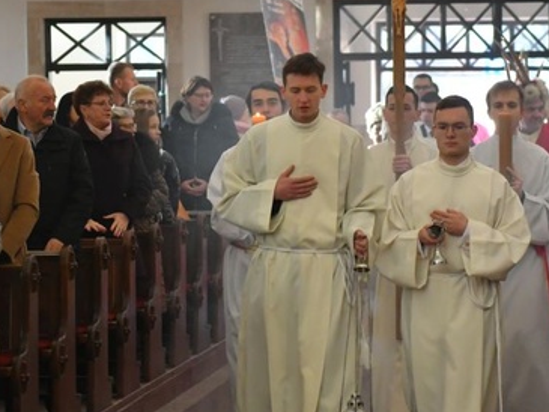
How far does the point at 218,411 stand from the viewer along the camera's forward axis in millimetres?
10302

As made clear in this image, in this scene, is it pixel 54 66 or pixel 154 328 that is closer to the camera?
pixel 154 328

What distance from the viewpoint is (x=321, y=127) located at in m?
7.51

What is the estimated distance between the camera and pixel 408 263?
7.39m

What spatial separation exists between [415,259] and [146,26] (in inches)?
435

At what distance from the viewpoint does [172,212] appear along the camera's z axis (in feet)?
36.7

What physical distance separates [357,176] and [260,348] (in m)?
0.87

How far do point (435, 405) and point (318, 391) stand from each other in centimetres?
52

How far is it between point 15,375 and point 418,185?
2068 mm

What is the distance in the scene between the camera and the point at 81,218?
30.6ft

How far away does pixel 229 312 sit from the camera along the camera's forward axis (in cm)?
922

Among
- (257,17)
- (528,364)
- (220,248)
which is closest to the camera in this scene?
(528,364)

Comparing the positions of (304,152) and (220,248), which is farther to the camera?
(220,248)

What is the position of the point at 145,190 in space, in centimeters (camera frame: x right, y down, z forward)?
(-79, -10, 1041)

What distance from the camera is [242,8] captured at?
17626 mm

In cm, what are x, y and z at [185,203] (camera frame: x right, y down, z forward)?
(-70, -2, 1329)

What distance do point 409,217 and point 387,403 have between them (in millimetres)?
1833

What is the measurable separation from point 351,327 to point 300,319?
0.24 metres

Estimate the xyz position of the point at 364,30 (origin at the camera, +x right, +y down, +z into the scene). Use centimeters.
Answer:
(95, -185, 1778)

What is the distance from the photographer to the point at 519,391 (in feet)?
29.8

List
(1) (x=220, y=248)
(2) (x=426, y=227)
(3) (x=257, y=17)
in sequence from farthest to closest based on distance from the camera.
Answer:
(3) (x=257, y=17), (1) (x=220, y=248), (2) (x=426, y=227)

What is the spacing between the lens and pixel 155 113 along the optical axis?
37.5ft
